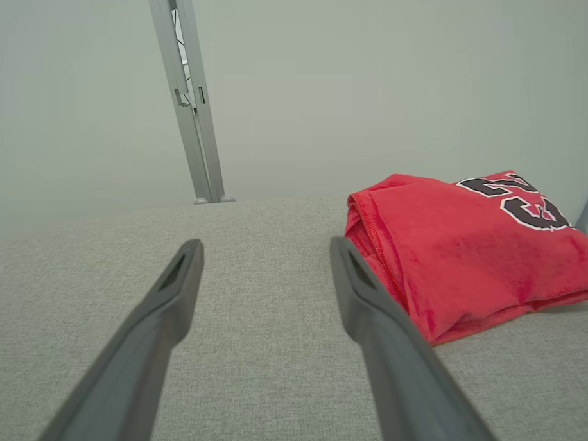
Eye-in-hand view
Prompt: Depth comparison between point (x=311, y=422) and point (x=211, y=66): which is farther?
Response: point (x=211, y=66)

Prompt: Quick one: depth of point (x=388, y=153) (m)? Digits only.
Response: 0.769

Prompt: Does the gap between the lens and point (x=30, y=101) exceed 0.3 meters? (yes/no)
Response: Yes

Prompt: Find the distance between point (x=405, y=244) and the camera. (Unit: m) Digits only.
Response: 0.280

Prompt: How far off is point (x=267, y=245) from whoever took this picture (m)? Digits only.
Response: 0.376

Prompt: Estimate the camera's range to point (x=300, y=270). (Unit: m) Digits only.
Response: 0.334

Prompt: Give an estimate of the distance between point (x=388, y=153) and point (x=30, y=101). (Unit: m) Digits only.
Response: 0.829

